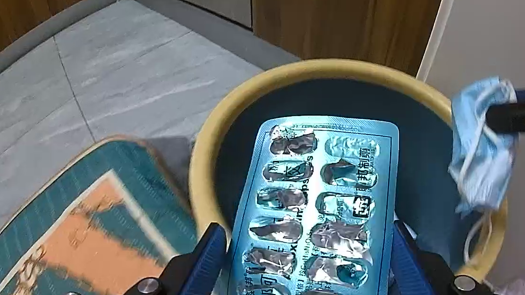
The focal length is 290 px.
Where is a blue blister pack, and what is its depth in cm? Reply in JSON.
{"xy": [306, 269], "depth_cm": 10.4}
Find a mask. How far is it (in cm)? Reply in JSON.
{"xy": [481, 164], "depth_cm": 14.4}
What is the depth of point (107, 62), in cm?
74.9
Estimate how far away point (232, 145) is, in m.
0.250
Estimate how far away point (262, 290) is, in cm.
10.3
